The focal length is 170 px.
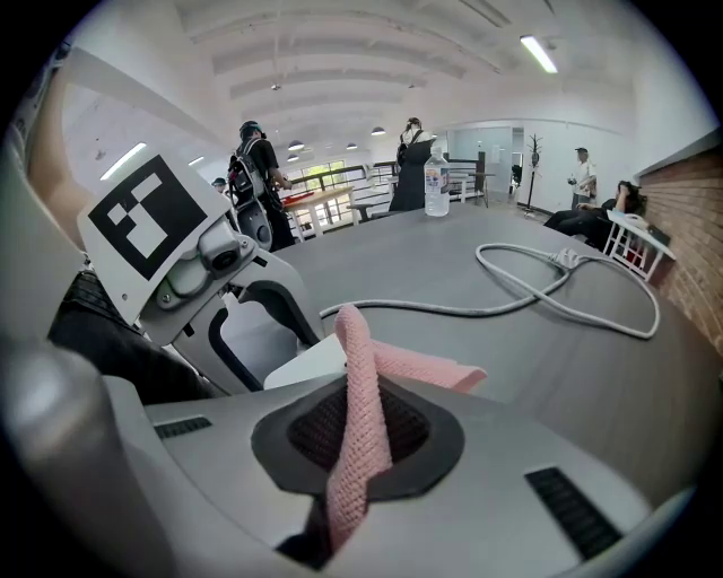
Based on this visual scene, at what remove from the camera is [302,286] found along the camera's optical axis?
0.502 feet

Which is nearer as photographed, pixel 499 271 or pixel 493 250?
pixel 499 271

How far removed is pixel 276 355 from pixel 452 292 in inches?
9.09

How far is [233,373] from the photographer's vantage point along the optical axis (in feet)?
0.33

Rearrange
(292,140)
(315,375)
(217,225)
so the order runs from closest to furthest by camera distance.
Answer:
(217,225)
(315,375)
(292,140)

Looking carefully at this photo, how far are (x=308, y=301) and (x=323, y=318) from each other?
0.06 metres

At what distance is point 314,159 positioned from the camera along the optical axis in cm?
411.1

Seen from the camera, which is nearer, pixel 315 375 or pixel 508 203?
pixel 315 375

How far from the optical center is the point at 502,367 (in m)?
0.12

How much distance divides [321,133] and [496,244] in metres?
5.55

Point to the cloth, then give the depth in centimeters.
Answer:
[364, 362], 9.1 centimeters

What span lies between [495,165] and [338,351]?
19.772 ft

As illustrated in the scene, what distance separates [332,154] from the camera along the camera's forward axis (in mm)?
4045

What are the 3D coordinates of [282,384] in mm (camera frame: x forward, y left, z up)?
(114, 64, -77)

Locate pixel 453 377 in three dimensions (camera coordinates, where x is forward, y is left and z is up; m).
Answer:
(0.098, -0.059, -0.061)

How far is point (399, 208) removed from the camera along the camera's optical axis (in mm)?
1274

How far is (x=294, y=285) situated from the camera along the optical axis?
14.8cm

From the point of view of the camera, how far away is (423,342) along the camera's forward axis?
0.16 metres
